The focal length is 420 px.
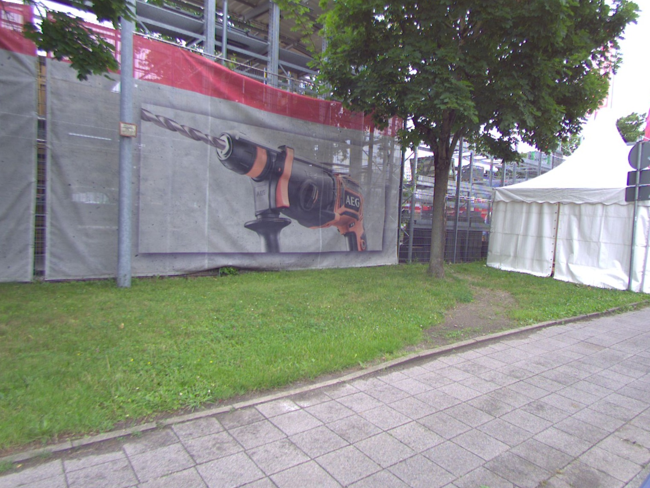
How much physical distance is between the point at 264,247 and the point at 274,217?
68 centimetres

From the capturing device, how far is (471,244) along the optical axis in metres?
14.2

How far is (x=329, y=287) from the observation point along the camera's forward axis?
24.0 feet

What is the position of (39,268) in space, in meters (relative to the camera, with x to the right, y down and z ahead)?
(-4.50, 0.37, 6.87)

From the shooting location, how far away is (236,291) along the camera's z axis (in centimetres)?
679

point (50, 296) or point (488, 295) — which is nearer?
point (50, 296)

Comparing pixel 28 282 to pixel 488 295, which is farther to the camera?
pixel 488 295

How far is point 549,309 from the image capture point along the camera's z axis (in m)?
6.46

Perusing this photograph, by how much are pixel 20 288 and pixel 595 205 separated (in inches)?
461

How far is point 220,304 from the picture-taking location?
229 inches

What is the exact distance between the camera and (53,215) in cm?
680

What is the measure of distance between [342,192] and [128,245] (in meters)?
4.99

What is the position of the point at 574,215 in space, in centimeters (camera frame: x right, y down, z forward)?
(633, -68, 1046)

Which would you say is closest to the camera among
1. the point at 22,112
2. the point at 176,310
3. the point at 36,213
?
the point at 176,310

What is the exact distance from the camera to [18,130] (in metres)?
6.49

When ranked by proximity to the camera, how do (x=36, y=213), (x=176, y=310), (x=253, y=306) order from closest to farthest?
(x=176, y=310) → (x=253, y=306) → (x=36, y=213)

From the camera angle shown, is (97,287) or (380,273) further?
(380,273)

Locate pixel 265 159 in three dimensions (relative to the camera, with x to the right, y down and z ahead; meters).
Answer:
(-1.23, -1.70, 8.89)

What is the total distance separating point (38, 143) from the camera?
21.9 feet

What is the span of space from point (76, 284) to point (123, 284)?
69cm

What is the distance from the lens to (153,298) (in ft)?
19.8

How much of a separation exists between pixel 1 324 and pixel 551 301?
785cm

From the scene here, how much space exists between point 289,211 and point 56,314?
5.14 metres
